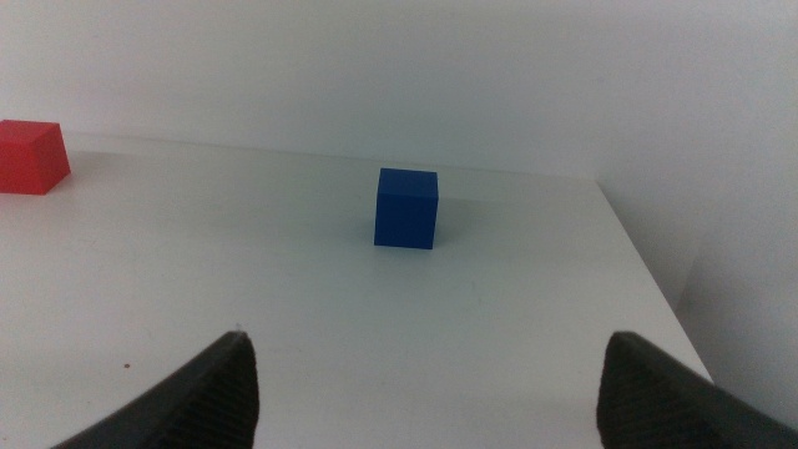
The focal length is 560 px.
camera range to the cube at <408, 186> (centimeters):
47.7
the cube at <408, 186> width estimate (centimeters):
4.9
